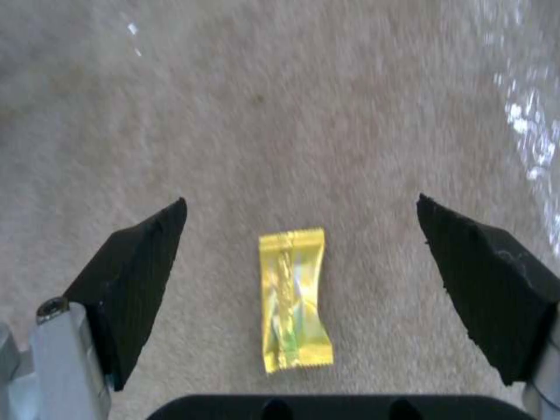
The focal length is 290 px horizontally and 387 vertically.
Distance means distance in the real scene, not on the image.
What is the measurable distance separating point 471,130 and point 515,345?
0.616ft

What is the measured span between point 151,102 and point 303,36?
0.501ft

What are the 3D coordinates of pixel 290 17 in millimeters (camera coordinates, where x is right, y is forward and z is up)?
(9, 264, 135)

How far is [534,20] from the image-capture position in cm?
23.1

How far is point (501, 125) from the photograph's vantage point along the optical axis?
224 mm

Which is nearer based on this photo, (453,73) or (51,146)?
(453,73)

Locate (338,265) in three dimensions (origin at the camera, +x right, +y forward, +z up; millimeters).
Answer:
(46, 231, -33)

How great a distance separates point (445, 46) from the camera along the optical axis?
0.239 metres

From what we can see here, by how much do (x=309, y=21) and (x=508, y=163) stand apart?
0.187m

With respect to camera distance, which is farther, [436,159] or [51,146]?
[51,146]

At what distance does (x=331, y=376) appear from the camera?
8.74 inches

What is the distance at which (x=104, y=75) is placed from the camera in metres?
0.289

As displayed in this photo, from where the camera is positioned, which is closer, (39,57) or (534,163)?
(534,163)

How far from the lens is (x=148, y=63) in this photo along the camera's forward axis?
28.3cm

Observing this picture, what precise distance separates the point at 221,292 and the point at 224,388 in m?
0.059

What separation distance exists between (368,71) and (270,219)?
0.421 feet

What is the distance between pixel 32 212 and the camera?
0.283m

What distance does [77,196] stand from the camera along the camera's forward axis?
277mm

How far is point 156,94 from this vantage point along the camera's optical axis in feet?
0.908

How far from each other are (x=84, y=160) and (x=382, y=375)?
30.9cm

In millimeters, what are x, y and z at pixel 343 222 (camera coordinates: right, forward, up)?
(52, 234, -7)
